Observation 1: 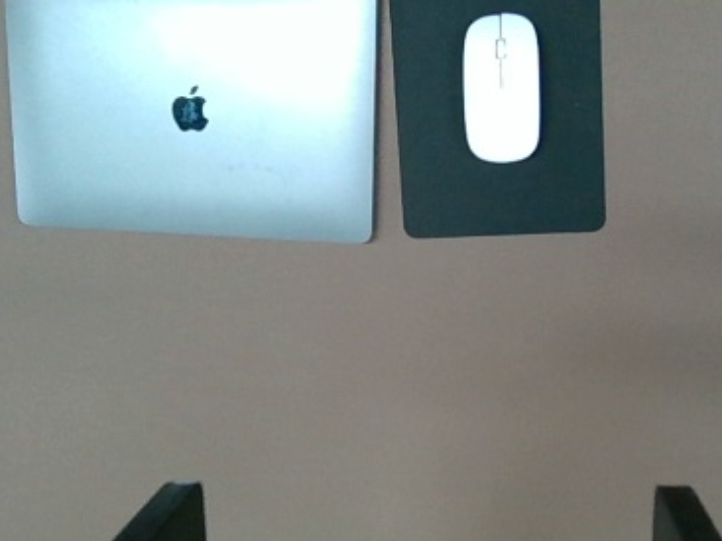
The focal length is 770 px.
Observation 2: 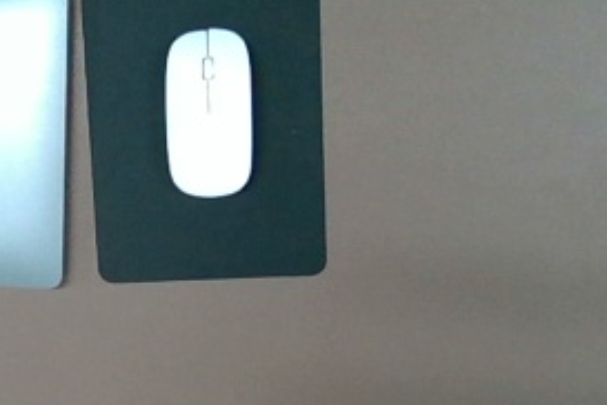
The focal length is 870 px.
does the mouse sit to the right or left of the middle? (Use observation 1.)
right
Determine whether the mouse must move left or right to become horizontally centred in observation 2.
right
